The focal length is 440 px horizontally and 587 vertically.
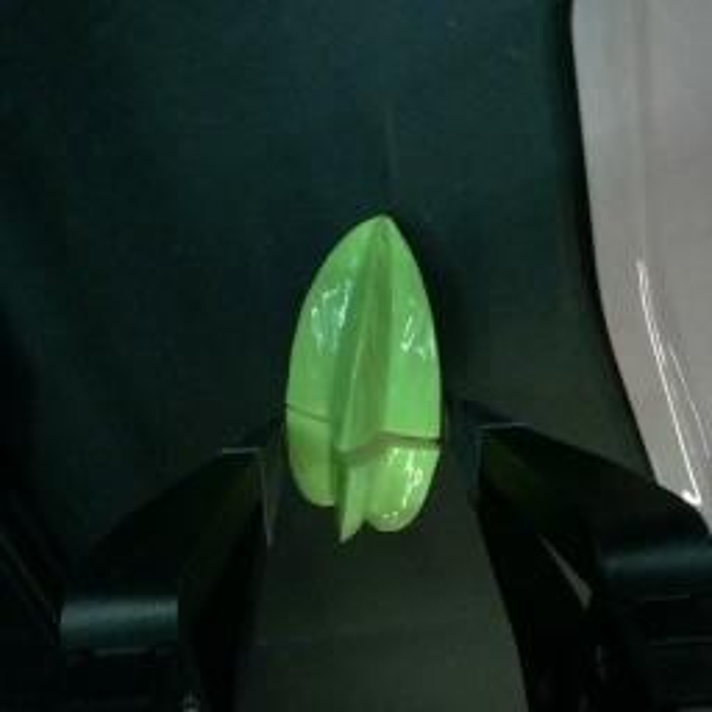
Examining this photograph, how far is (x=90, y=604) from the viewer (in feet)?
0.227

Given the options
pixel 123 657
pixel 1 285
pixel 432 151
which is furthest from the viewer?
pixel 1 285

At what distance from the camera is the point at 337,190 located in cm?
13.8

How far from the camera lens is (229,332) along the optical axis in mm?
166

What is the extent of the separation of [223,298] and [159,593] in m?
0.104

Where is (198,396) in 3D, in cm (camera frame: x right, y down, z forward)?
(-6.6, 1.2, 18.0)

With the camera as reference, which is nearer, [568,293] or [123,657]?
[123,657]

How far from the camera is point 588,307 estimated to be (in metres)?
0.131

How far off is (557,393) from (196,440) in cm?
14.5

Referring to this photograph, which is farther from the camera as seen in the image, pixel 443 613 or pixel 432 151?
pixel 443 613

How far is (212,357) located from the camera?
0.564ft

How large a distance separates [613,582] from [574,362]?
76 mm

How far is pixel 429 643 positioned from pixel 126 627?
0.531 feet

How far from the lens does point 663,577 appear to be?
2.84 inches

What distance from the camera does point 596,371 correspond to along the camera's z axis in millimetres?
137

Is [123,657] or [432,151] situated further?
[432,151]

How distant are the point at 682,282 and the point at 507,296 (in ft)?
0.152

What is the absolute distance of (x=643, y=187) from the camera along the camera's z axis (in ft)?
0.379

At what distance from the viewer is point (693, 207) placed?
0.113 metres

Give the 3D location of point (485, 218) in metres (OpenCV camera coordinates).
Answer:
(0.038, -0.032, 0.130)

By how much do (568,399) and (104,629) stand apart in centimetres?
13.3

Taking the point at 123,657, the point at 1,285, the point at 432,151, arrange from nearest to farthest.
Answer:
the point at 123,657 < the point at 432,151 < the point at 1,285

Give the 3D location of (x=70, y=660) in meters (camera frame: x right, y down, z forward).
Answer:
(-0.046, 0.036, 0.069)
